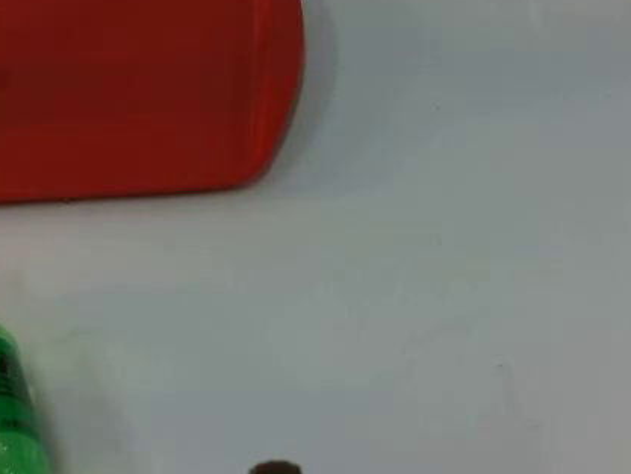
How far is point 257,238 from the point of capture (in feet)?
1.736

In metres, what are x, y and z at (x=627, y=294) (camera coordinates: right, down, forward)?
(0.164, 0.030, 0.481)

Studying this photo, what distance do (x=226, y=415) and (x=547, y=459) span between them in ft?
0.508

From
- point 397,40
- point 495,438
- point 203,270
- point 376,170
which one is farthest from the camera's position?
point 397,40

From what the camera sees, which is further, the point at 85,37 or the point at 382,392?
the point at 85,37

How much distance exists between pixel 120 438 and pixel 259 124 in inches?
8.82

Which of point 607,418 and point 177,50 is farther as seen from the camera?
point 177,50

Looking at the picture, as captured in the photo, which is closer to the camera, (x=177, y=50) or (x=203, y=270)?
(x=203, y=270)

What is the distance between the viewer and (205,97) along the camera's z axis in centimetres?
61.5

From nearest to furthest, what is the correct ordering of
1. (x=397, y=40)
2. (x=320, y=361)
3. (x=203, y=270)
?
(x=320, y=361) < (x=203, y=270) < (x=397, y=40)

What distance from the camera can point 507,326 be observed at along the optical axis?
47.4cm

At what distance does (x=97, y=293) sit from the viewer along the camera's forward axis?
0.512m

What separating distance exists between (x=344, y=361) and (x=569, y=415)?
0.114m

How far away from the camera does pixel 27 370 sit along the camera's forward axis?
48.1cm

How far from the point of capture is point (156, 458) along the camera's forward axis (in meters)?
0.440

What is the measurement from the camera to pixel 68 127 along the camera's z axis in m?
0.604

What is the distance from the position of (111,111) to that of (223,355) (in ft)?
0.704

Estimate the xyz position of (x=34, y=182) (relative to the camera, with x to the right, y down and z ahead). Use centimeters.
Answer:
(-17.1, -3.3, 57.0)

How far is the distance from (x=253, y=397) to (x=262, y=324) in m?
0.045

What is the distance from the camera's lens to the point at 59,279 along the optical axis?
0.521 metres

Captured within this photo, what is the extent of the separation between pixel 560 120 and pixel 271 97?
0.182 metres

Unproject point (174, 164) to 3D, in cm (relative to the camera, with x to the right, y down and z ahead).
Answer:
(-8.7, -4.5, 57.4)

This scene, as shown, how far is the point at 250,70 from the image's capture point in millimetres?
631
